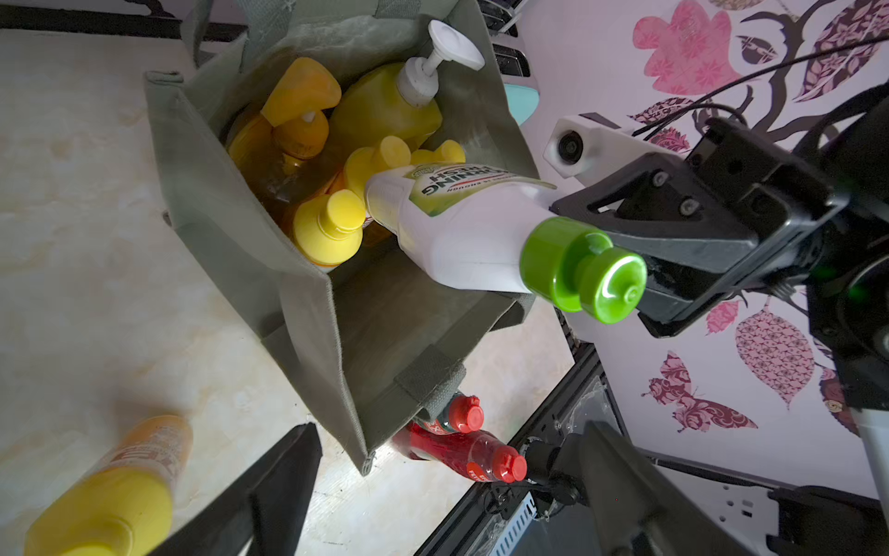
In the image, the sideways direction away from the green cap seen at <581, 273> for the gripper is left.
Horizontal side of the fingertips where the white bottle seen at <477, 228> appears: right
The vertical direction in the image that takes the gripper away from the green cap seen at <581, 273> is down.
